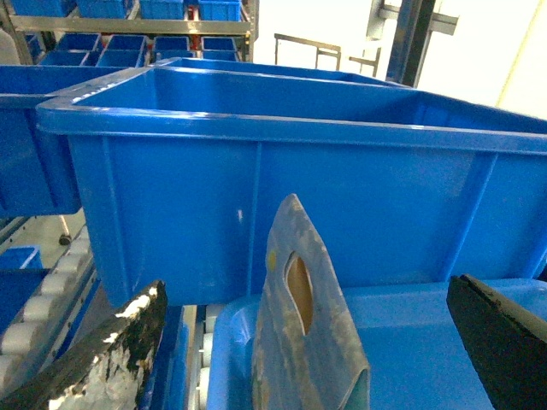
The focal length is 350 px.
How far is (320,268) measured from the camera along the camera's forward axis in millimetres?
140

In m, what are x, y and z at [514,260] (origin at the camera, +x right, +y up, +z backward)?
(0.239, -0.050, -0.355)

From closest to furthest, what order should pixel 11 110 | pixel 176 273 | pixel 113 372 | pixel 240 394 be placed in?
pixel 113 372
pixel 240 394
pixel 176 273
pixel 11 110

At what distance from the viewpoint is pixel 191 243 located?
272mm

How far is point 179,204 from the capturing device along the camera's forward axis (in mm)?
254

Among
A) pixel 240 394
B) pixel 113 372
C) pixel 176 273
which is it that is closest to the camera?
pixel 113 372

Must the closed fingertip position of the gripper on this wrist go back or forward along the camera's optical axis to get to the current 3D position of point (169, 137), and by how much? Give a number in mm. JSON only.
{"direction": "forward", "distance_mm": 122}

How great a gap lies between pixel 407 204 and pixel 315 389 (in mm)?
209

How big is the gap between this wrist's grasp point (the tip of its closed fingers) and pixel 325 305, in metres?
0.029

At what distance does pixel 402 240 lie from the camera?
1.030 feet

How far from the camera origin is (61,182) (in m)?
0.474

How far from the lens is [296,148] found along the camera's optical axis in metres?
0.247

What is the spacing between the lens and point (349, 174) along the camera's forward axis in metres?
0.268

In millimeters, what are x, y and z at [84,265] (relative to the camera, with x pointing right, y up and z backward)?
(-239, -63, -410)

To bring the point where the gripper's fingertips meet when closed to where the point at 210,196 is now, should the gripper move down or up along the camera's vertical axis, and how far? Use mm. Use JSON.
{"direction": "up", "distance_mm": 34}

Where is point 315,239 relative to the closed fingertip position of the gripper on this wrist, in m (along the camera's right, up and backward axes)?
(0.006, 0.011, -0.051)

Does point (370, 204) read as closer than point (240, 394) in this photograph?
No

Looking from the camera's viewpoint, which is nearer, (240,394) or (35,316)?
(240,394)

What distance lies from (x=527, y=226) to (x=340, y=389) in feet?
1.061

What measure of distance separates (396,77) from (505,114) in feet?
1.314

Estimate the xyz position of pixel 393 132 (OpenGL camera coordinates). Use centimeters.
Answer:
(8.1, 5.9, -25.4)

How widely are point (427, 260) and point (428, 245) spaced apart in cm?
1.7

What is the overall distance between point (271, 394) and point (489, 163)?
9.83 inches

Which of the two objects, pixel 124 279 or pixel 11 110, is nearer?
pixel 124 279

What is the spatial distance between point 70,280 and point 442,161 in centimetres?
39.5

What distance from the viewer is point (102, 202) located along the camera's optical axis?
0.801ft

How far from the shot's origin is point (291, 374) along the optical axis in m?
0.152
